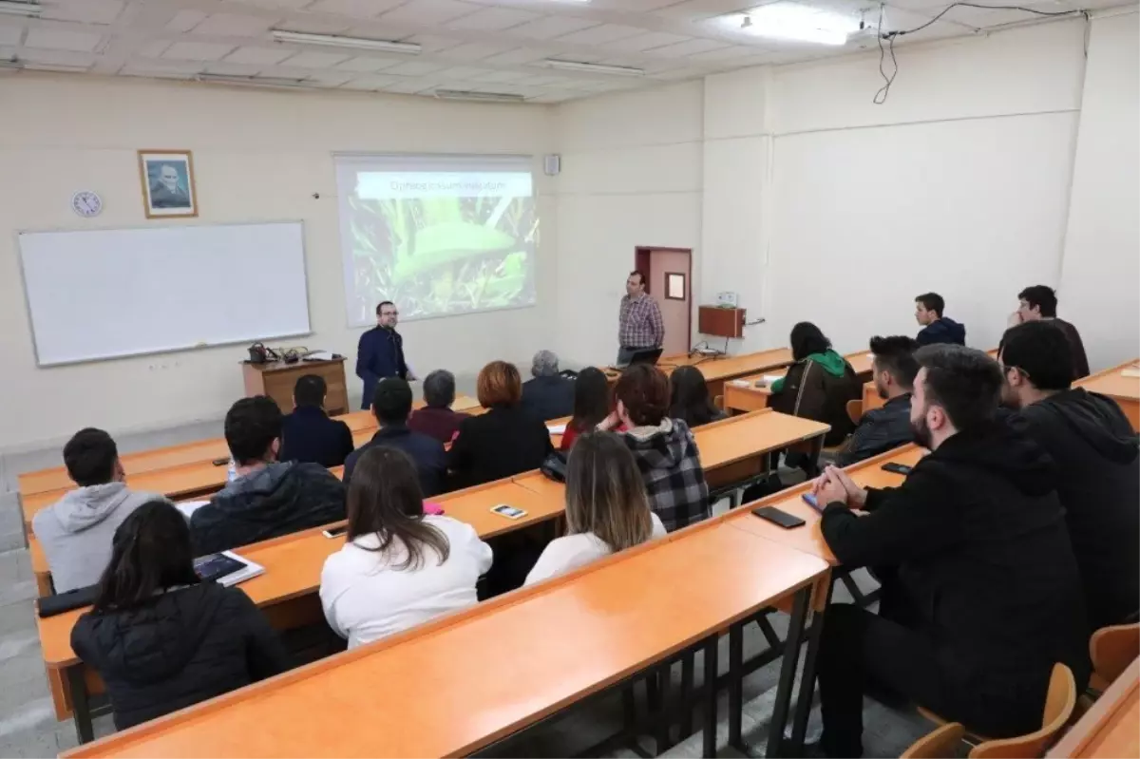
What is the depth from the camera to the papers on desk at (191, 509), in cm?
290.8
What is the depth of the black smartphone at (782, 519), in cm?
243.8
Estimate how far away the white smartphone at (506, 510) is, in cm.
287.5
